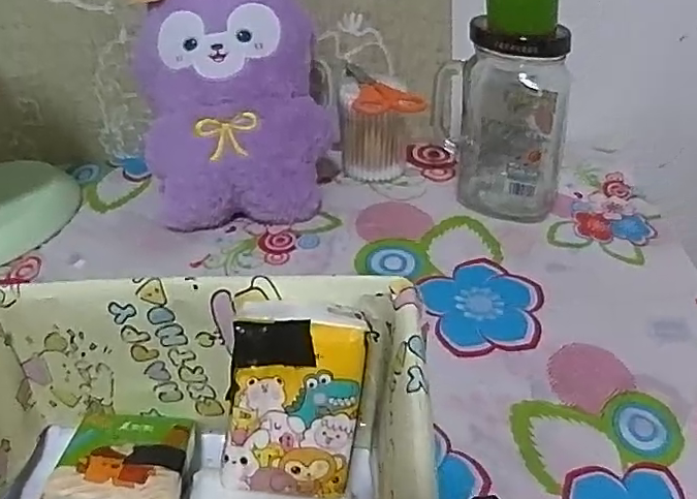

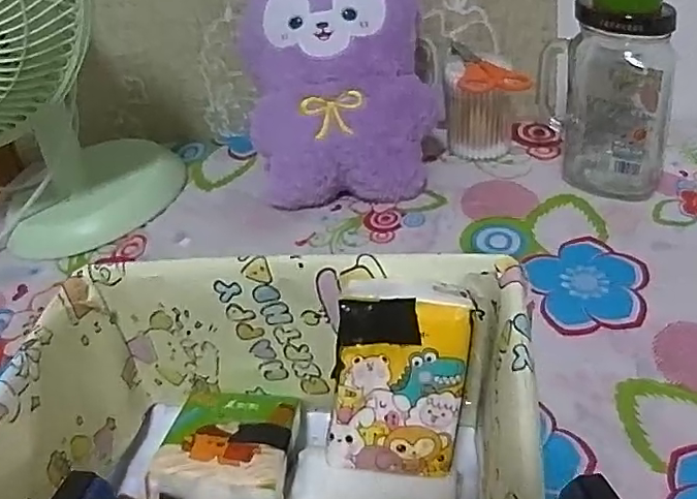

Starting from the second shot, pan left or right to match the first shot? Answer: right
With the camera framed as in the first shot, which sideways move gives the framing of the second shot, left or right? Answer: left
